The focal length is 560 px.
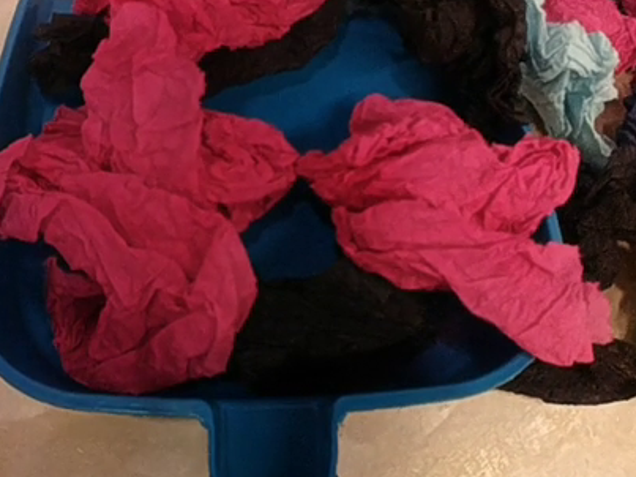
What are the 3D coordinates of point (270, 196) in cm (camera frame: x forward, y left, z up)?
(10.6, 0.9, 0.8)

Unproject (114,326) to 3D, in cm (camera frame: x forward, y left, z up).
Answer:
(9.1, 3.5, -1.5)

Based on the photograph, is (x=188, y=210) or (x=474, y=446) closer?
(x=188, y=210)

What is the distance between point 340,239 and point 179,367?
0.04 m

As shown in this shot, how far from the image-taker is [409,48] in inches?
5.16

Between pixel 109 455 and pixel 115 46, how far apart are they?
0.09 m

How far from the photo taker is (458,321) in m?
0.10

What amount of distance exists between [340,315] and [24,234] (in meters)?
0.06

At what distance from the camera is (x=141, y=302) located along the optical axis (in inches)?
3.47

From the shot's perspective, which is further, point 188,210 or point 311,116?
point 311,116

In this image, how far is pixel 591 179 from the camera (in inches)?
4.83

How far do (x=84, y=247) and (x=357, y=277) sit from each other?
0.157ft

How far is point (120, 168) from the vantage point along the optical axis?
90mm

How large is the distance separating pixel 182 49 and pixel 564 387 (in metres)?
0.11

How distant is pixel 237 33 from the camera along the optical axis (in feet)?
0.38

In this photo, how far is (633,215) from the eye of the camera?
0.11m

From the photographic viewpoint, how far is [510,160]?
3.98 inches

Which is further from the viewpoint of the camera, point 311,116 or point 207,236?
point 311,116

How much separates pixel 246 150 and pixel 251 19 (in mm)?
33

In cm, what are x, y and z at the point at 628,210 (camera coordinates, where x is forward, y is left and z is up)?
(11.5, -7.1, 0.6)

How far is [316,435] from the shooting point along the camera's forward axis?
8.5 centimetres
